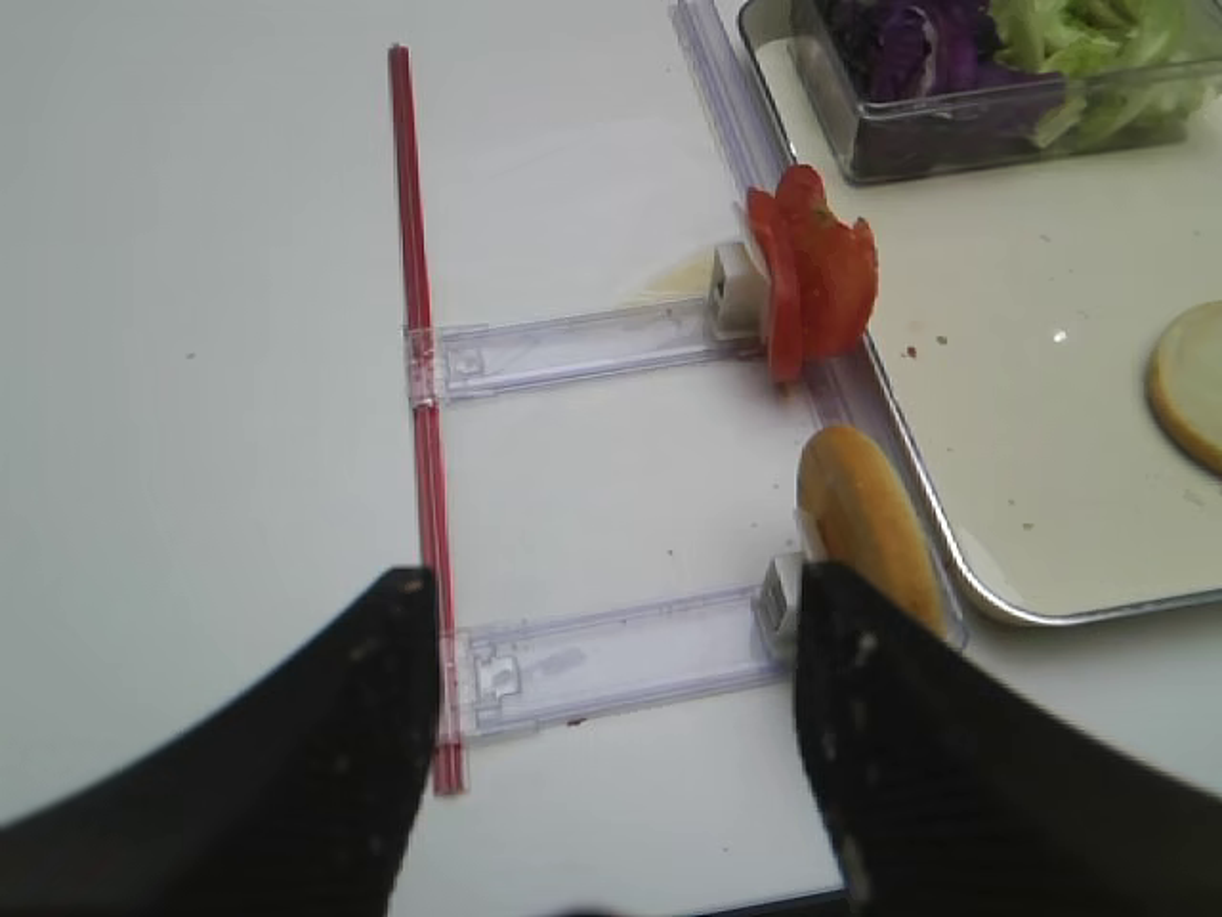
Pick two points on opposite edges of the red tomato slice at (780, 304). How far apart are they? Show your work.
Physical size ≈ 7.8 cm
Edges: (765, 193), (791, 381)
Size in pixels = √((791 - 765)² + (381 - 193)²) = 190 px
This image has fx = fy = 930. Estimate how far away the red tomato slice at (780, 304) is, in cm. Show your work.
Distance from the camera = focal length · physical size / size in pixels = 930 · 7.8 / 190 = 38.2 cm
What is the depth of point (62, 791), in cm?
31.3
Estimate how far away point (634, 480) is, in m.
0.37
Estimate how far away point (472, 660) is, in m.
0.34
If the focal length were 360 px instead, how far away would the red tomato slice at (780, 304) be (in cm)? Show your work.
Distance from the camera = focal length · physical size / size in pixels = 360 · 7.8 / 190 = 14.8 cm
